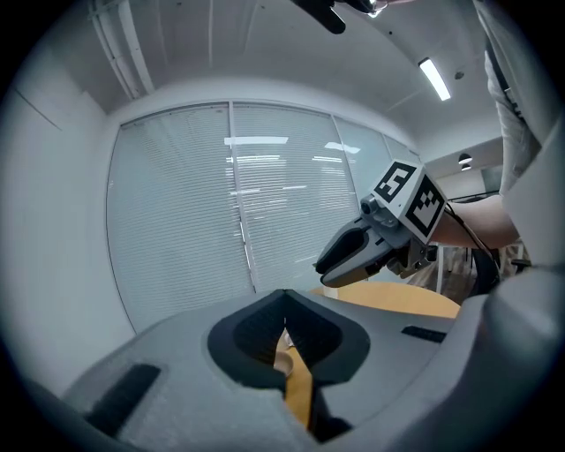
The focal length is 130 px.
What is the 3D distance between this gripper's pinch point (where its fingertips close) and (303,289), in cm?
100.1

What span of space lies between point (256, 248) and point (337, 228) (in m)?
0.711

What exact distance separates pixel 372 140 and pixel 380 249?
208.4cm

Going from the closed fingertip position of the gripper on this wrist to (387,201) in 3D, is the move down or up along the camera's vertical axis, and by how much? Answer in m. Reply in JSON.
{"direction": "up", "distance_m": 0.080}

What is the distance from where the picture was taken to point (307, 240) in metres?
1.025

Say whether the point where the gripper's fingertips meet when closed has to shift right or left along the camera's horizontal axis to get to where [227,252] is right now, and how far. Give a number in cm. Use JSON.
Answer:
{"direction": "left", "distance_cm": 37.0}

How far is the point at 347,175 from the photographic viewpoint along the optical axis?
120.3 cm

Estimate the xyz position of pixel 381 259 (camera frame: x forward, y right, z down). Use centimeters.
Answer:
(13.9, 12.4, 4.4)

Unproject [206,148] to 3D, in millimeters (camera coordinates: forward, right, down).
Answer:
(832, -558, -563)

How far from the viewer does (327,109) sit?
1.228 m

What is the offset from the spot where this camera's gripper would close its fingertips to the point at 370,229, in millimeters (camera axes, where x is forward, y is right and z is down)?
(58, 117, -47)

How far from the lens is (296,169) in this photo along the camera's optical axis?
3.406 feet

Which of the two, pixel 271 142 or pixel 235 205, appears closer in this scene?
pixel 235 205

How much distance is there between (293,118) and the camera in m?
1.076

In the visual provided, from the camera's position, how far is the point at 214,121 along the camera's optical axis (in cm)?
85.9

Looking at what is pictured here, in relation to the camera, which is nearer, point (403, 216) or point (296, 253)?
point (403, 216)

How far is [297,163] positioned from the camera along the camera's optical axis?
41.11 inches

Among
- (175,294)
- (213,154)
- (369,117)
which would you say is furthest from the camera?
(369,117)

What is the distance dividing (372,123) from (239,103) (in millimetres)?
1902

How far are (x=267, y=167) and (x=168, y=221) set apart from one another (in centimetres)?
79.8

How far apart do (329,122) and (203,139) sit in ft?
4.204

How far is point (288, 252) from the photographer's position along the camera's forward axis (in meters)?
0.972

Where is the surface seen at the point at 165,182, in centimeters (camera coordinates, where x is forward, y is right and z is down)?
(72.6, -80.2, -29.4)

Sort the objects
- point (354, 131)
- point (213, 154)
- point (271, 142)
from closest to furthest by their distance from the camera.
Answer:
point (213, 154) < point (271, 142) < point (354, 131)

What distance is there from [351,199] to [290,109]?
1084 mm

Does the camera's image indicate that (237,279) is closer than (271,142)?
Yes

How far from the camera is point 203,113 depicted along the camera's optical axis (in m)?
0.826
